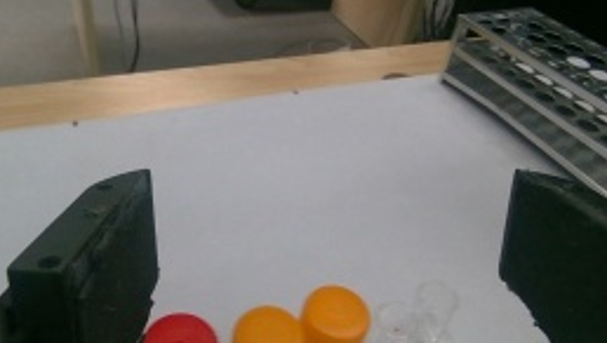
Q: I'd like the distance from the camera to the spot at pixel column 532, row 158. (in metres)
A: 0.462 m
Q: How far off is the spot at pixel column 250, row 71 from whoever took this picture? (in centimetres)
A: 55.3 cm
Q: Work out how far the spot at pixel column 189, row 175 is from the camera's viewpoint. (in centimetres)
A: 37.6 cm
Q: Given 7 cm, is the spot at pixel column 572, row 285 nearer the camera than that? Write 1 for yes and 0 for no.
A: 0
